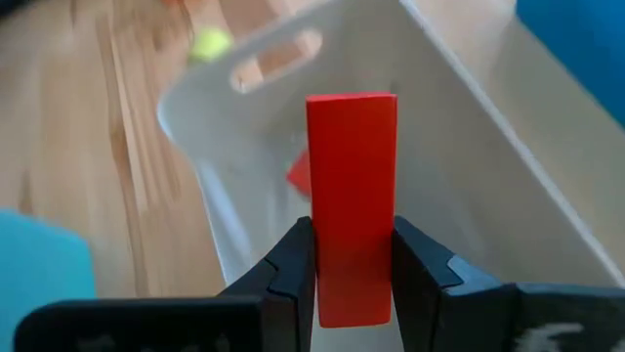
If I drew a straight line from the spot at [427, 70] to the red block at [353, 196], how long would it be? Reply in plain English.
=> Straight line: 103 millimeters.
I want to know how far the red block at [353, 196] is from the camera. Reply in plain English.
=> 89 millimeters from the camera.
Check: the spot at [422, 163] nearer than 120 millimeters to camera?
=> Nope
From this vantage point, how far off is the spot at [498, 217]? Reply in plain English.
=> Looks like 182 millimeters.
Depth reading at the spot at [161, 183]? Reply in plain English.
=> Its depth is about 249 millimeters.
